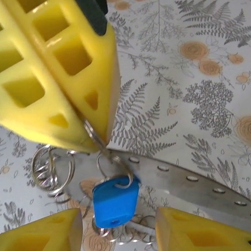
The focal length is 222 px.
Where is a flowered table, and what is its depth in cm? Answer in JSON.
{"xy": [205, 71], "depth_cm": 29.2}
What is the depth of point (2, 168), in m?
0.250
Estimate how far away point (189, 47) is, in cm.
32.2
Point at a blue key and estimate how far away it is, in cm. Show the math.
Pixel: (114, 203)
Edge pixels: (93, 202), (136, 202)
Span in pixels = 136 - 93 = 43 px
True span ~ 2.1 cm
Distance = focal length * true span / span in pixels = 222 * 2.1 / 43 = 10.8 cm
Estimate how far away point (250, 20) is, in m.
0.339
